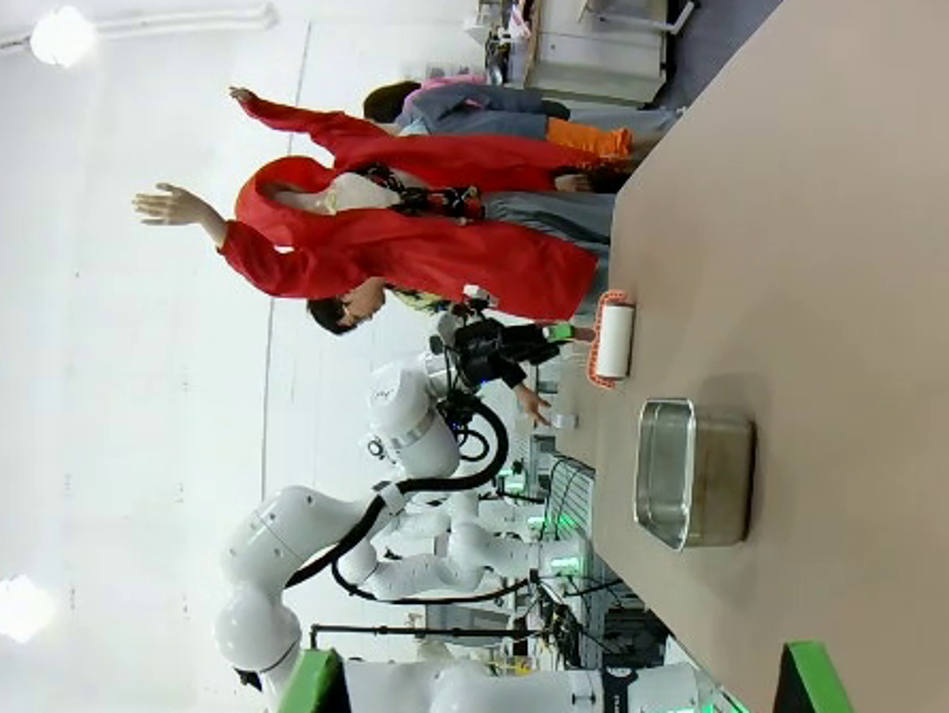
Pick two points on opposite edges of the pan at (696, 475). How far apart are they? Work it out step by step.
Actual size ≈ 11.6 cm
Opposite edges: (690, 549), (698, 404)
Size in pixels = √((698 - 690)² + (549 - 404)²) = 145 px
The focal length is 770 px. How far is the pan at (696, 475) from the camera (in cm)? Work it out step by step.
Depth = focal length × actual size / size in pixels = 770 × 11.6 / 145 = 61.6 cm
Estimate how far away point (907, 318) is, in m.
0.403
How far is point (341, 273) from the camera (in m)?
1.727
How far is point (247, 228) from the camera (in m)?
1.523
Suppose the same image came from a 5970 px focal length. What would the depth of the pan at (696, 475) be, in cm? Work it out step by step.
Depth = focal length × actual size / size in pixels = 5970 × 11.6 / 145 = 477.6 cm
